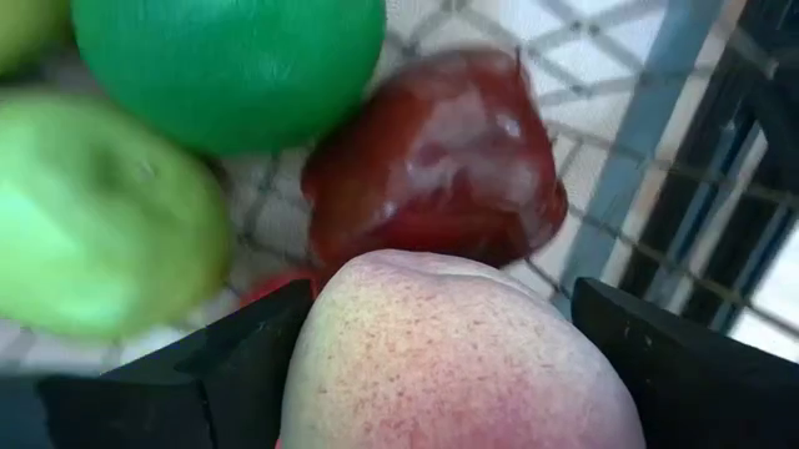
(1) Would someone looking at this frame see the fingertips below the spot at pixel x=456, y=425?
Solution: no
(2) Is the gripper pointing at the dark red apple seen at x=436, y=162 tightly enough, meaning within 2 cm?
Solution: no
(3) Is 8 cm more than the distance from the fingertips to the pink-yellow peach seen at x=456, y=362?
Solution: yes
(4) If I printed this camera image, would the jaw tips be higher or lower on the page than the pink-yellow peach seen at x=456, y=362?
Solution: higher
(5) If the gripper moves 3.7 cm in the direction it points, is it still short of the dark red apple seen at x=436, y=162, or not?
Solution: no
